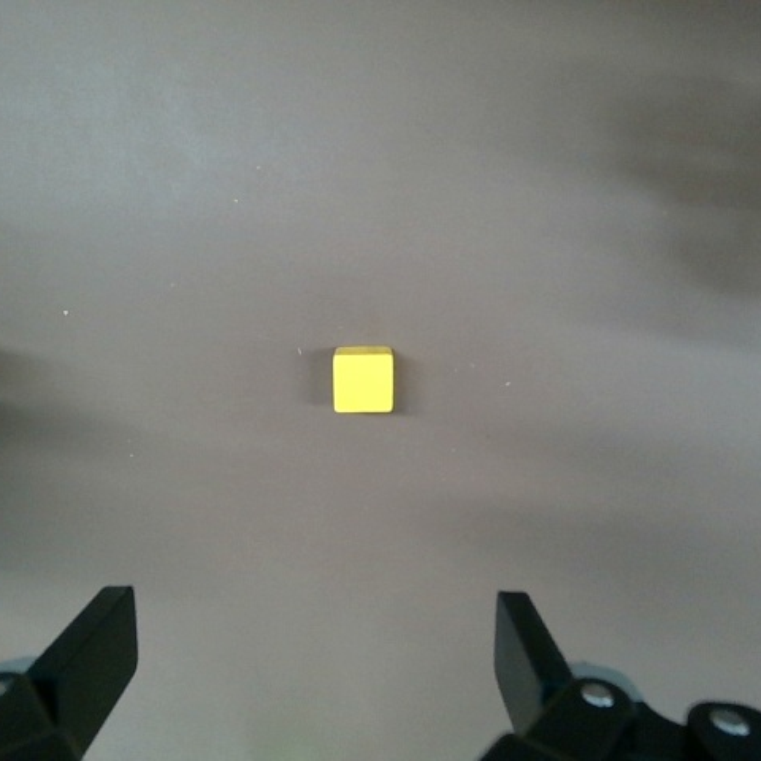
pixel of the block - <363, 381>
